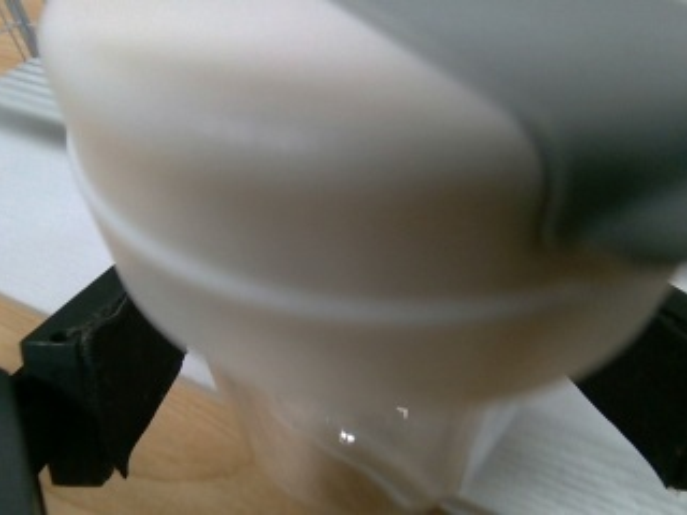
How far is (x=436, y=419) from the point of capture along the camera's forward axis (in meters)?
0.127

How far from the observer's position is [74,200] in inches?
8.01

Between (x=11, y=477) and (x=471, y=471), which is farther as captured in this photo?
(x=471, y=471)

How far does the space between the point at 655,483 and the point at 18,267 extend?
225 mm

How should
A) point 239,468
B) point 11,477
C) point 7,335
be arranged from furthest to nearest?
point 7,335 → point 239,468 → point 11,477

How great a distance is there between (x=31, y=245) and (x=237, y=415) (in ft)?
0.375

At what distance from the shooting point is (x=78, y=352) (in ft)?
0.208

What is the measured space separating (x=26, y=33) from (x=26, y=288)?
0.225 meters

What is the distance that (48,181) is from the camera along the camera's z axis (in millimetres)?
214

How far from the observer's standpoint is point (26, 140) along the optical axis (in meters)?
0.237

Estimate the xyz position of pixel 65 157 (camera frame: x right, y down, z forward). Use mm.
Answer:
(-138, -49, 226)

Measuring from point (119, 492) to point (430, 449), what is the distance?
95 millimetres

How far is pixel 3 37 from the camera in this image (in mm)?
365

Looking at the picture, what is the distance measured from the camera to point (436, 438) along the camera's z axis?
4.90 inches

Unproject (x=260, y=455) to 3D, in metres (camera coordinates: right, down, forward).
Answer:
(-0.026, 0.062, 0.145)

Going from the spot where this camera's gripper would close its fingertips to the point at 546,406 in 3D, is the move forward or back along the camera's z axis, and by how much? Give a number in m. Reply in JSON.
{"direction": "forward", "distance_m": 0.026}

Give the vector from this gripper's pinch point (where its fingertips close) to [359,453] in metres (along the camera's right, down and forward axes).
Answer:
(-0.002, 0.047, 0.015)

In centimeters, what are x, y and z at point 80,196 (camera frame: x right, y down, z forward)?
(-11.8, -2.7, 20.5)

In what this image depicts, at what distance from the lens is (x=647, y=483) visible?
0.124 meters

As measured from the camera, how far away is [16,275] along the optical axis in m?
0.177

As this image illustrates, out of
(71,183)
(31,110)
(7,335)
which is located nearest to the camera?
(7,335)

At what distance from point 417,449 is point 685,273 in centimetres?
13.0

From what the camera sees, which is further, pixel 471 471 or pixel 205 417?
pixel 205 417

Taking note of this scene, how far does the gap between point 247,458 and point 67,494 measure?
0.051 m

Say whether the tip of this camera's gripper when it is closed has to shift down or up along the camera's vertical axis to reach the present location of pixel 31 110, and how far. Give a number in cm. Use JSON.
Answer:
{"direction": "up", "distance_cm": 9.0}

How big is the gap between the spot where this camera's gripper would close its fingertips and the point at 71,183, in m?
0.170
